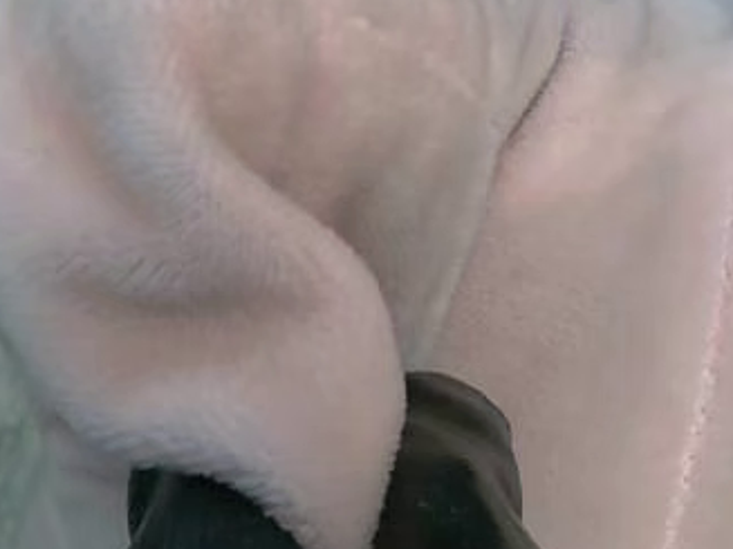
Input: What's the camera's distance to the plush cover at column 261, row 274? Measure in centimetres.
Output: 7 centimetres
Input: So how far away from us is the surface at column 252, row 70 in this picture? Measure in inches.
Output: 3 inches
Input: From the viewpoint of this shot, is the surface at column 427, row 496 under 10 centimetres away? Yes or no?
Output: yes
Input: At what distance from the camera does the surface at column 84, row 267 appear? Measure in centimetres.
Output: 7 centimetres
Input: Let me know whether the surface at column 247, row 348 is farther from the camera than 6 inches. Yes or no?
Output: no
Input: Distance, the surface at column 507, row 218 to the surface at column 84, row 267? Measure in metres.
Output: 0.05 metres
